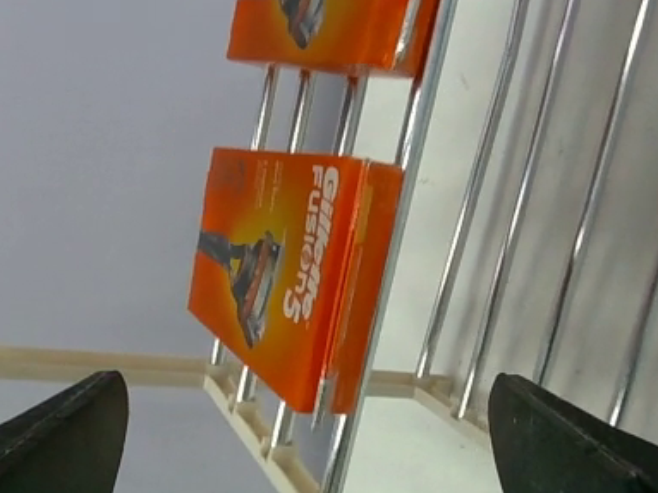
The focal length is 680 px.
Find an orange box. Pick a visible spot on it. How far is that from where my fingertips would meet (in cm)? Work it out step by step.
Where the fingertips would meet: at (295, 380), depth: about 14.9 cm
Orange box: at (296, 232), depth: about 28.1 cm
Forward = object depth - fingertip depth = 28.1 - 14.9 = 13.2 cm
Right of the fingertips: about -0.2 cm
Down from the fingertips: about -4.5 cm
Distance = sqrt(forward^2 + right^2 + down^2) = sqrt(13.2^2 + (-0.2)^2 + (-4.5)^2) = 13.9 cm
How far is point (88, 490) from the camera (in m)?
0.126
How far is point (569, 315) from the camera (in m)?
0.421
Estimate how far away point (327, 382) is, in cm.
25.6
